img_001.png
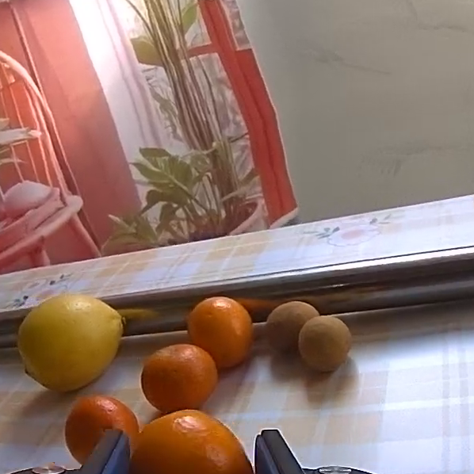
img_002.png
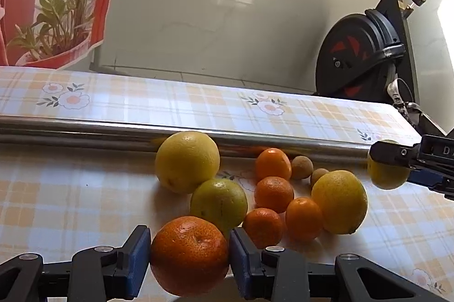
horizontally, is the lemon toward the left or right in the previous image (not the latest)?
Left.

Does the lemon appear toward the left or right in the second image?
Right.

